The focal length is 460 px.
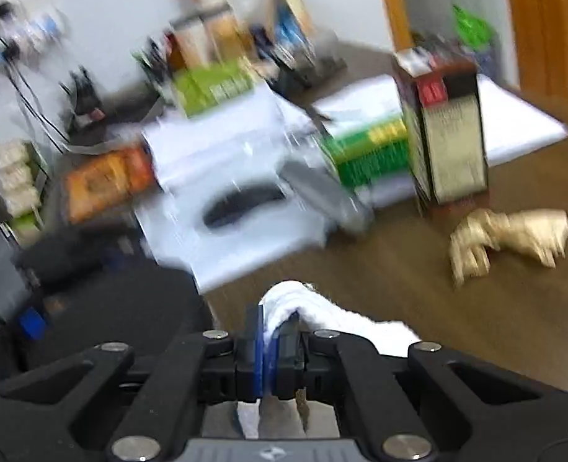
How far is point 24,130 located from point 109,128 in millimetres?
374

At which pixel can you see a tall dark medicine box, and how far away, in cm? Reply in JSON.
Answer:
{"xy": [446, 137], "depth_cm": 40.8}

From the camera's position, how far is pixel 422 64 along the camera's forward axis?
0.388m

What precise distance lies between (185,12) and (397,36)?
2.429ft

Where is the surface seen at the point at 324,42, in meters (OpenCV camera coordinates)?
(0.109, -0.494, 1.143)

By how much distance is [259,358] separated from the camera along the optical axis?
107 millimetres

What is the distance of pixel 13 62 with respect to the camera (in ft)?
3.394

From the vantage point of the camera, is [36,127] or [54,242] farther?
[36,127]

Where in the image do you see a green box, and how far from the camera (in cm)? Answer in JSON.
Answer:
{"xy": [365, 156], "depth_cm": 51.6}

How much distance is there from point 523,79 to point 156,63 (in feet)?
5.983

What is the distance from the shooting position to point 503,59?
7.393 feet

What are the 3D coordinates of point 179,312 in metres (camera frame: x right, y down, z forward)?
(-0.044, 0.035, 0.190)

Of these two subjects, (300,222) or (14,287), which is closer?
(14,287)

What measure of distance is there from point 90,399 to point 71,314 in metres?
0.161

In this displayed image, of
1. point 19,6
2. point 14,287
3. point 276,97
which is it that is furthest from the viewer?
point 19,6

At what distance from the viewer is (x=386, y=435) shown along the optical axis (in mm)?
63

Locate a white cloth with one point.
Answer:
[325,317]

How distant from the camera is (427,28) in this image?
2.760 m

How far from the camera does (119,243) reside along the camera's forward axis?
10.37 inches

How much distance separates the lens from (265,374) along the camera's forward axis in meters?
0.109
